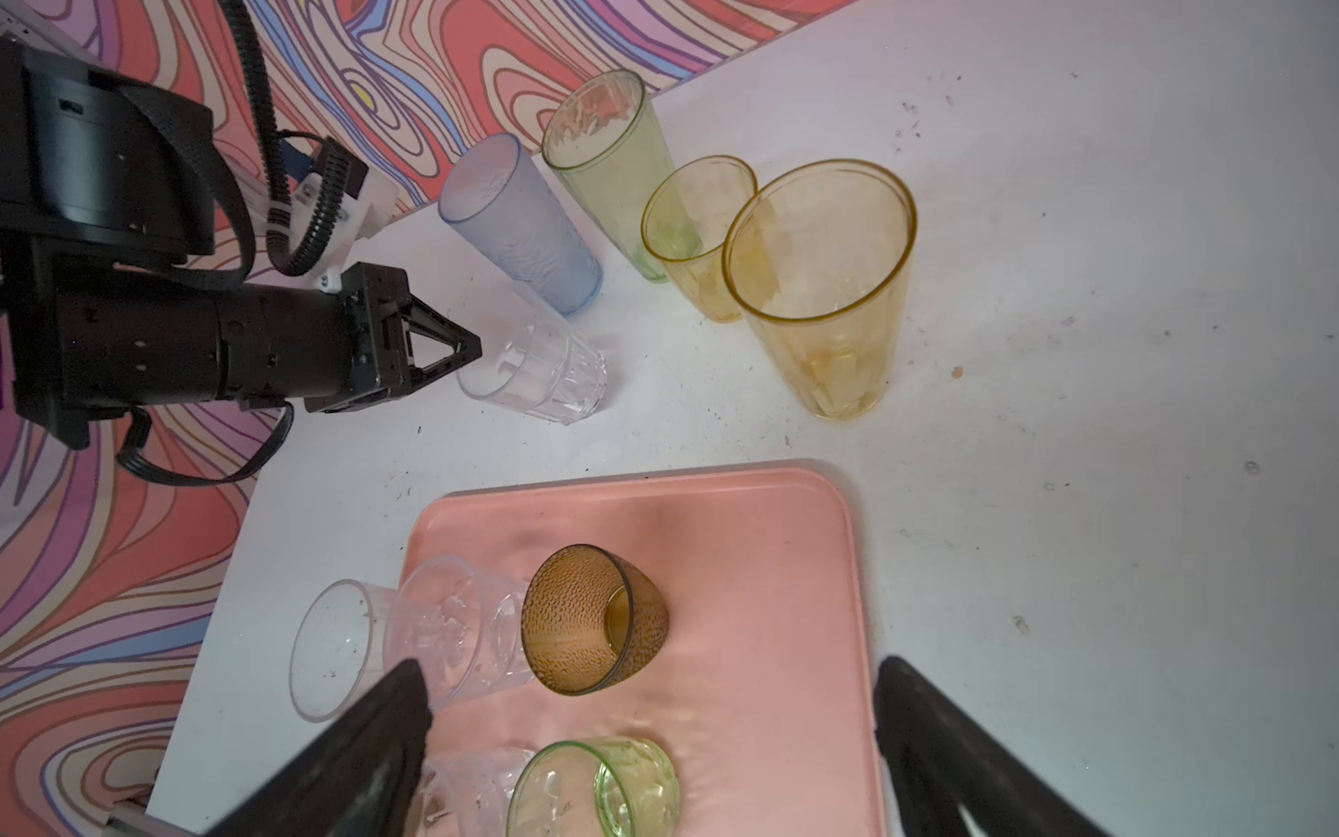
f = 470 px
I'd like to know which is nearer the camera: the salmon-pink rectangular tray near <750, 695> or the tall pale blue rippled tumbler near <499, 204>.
The salmon-pink rectangular tray.
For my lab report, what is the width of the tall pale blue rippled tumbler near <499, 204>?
2.8 inches.
